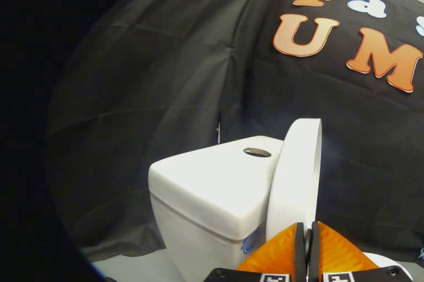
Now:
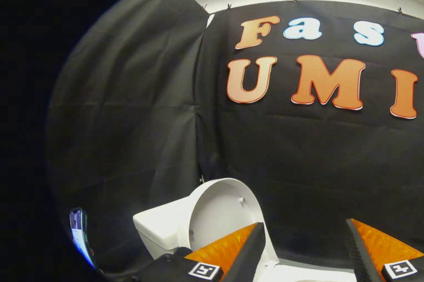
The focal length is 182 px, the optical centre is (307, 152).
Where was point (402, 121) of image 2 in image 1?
out of view
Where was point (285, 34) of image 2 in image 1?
[350, 5]
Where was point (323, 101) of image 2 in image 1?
[378, 75]
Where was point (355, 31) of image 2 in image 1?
[418, 24]
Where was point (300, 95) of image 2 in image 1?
[357, 62]
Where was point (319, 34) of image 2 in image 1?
[383, 14]
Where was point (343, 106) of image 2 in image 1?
[395, 84]
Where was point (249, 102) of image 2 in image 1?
[298, 56]
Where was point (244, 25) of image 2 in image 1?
out of view
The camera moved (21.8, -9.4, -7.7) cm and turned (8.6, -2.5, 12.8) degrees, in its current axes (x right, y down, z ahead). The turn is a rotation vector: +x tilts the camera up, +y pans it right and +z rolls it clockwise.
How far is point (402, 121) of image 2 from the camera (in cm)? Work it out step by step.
Match in image 1: out of view, so can't triangulate
Depth ≈ 91.3 cm
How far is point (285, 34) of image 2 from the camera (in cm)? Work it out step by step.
Match in image 1: (350, 5)
Lens distortion: too large to triangulate
Depth ≈ 95.5 cm
